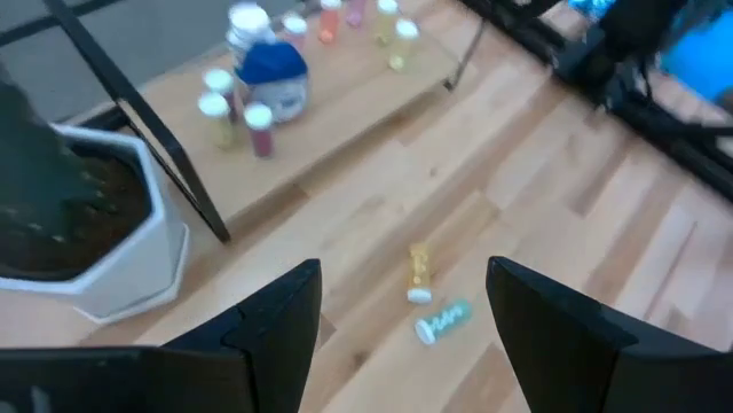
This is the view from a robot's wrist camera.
A person stands across from the camera looking straight at it. To that person, is the yellow bottle at pixel (406,28) on the left or right side of the potted cactus at pixel (95,231)?
left
If a point cloud filter discards everything beyond a cutoff distance, which of the potted cactus at pixel (95,231) or the yellow bottle at pixel (406,28) could survive while the other is cut?
the potted cactus
Suppose someone insists the potted cactus at pixel (95,231) is not farther from the camera than the yellow bottle at pixel (406,28). Are they right or wrong?
right
If someone named the wrong side of the potted cactus at pixel (95,231) for the yellow bottle at pixel (406,28) from the camera's view, which side would a correction say: left or right?
right
Suppose the image is mirrored top-to-bottom; is the yellow bottle at pixel (406,28) then positioned higher in it than the potted cactus at pixel (95,231)?
no
